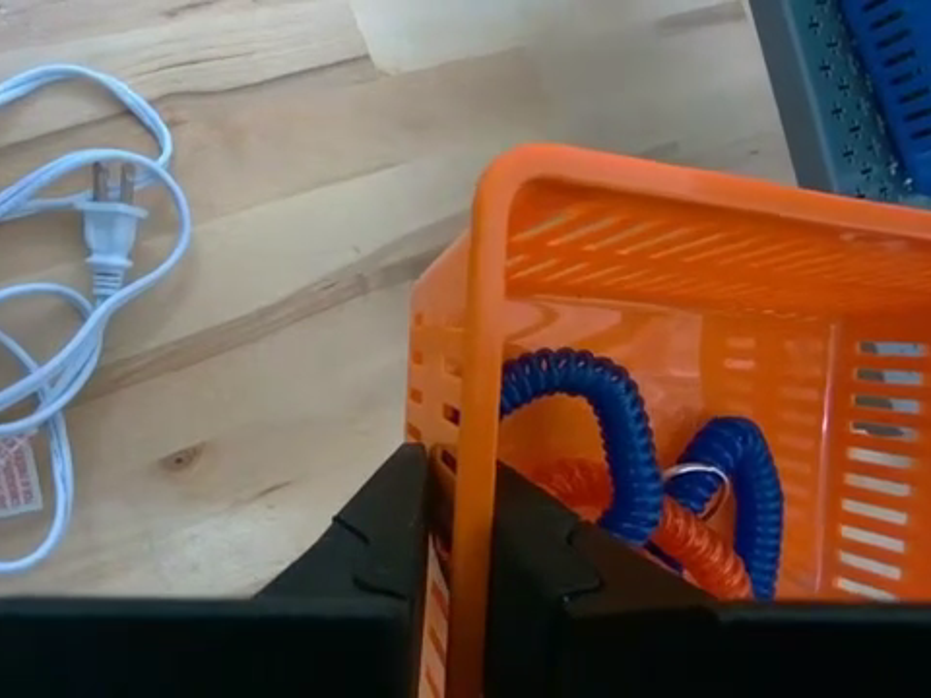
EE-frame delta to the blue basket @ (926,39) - Right: 175mm, then up: 84mm, then forward: 140mm
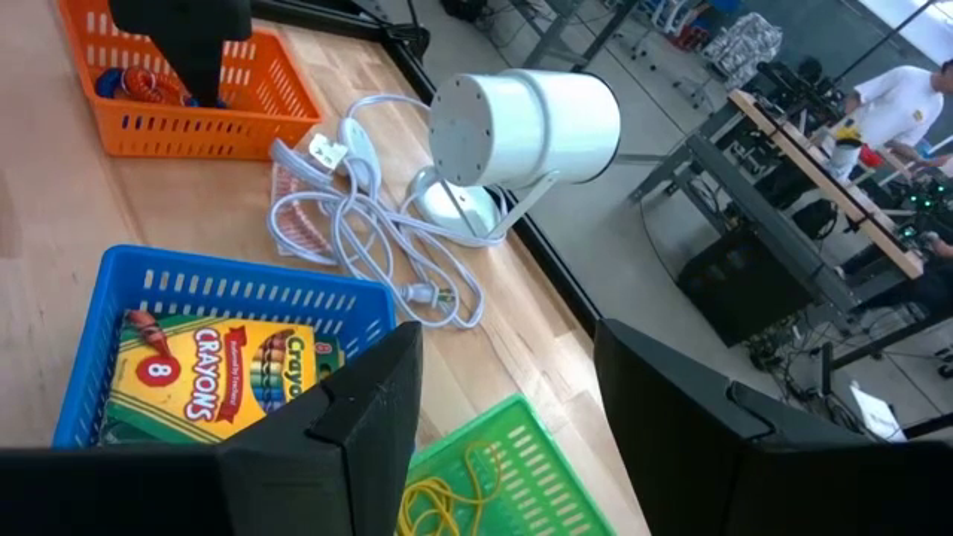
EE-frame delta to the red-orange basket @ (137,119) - Left: 227mm, then up: 35mm, then forward: 225mm
